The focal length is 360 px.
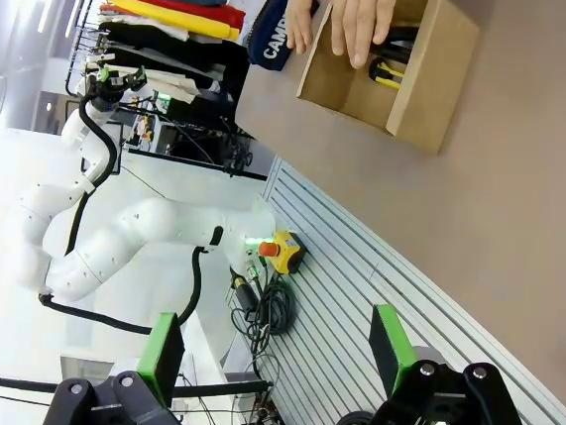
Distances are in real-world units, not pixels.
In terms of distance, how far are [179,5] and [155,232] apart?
4.579ft

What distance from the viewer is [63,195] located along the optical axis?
0.751m

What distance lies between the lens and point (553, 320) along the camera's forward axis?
0.268 meters

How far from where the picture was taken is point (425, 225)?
428 mm

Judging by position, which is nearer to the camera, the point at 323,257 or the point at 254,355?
the point at 323,257

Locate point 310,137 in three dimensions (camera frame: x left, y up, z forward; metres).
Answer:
(-0.053, 0.143, 0.674)

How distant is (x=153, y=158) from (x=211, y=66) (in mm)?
951

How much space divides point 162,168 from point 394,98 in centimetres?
85.9

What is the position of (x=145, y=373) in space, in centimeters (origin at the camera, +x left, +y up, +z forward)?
(4.3, -5.1, 10.0)

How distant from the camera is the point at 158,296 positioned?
4.468 feet

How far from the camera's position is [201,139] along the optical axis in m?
3.256

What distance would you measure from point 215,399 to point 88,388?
43.07 inches

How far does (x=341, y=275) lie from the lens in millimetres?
750

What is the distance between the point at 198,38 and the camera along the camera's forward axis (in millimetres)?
1727

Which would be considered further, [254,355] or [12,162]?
[12,162]

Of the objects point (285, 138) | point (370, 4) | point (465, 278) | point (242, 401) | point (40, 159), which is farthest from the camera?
point (40, 159)

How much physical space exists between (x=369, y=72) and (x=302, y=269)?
502 millimetres

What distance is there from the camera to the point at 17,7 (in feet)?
8.719

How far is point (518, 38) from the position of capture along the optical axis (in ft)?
1.046

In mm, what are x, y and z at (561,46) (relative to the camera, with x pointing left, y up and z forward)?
(-300, 177, 272)

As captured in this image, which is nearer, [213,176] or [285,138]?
[285,138]

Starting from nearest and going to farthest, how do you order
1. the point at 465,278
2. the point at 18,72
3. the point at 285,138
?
the point at 465,278, the point at 285,138, the point at 18,72

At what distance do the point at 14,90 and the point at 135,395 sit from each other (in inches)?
197.69
